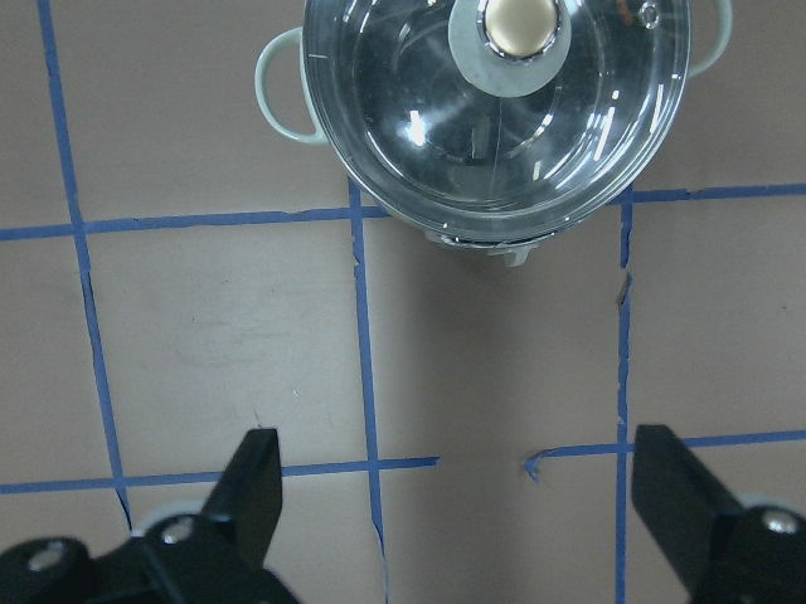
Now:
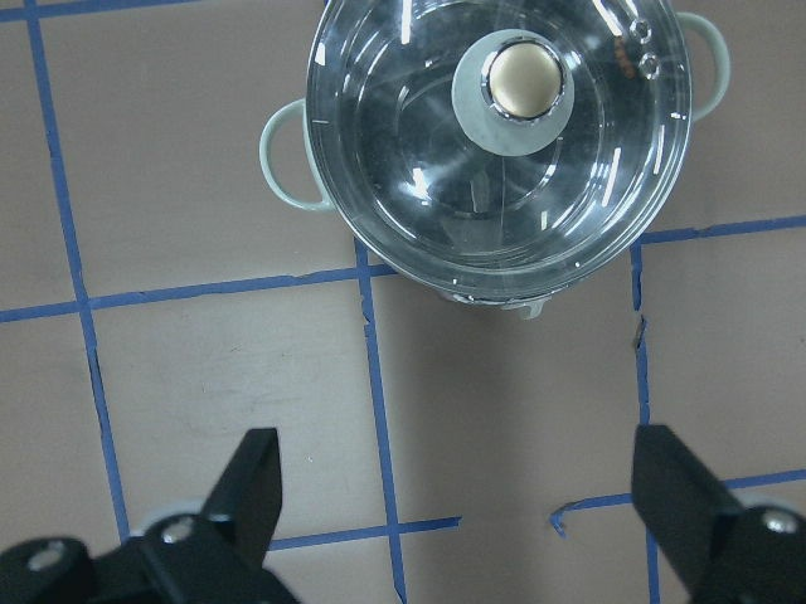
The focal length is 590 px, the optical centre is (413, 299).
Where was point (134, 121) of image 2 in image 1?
[133, 45]
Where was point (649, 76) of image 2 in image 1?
[648, 25]
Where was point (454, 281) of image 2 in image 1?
[443, 224]
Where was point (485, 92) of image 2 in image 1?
[481, 29]
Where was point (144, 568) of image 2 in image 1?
on the gripper
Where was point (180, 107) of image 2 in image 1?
[180, 34]
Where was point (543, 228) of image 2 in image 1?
[535, 178]
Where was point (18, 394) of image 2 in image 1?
[12, 313]
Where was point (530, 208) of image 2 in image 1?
[524, 157]
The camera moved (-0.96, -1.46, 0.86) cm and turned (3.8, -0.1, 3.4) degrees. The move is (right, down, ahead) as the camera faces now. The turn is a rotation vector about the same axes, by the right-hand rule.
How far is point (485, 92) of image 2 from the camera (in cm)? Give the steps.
Same point in image 1: (481, 29)
Lens distortion: small
Without the rotation = (481, 29) rotated by (-3.8, 0.1, -3.4) degrees = (466, 71)
Shift in y = 71 - 92 = -21 px
Pixels from centre = 71 - 299 = -228 px
Depth = (focal length * move down - pixels from centre * move ahead) / shift = (590 * (-1.46) - (-228) * 0.86) / (-21) = (-861.4 - (-196.08)) / (-21) = -665.32 / (-21) = 31.7 cm
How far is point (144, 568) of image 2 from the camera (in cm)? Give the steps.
Same point in image 1: it moves with the camera, so can't triangulate
Depth by eye: about 9.1 cm
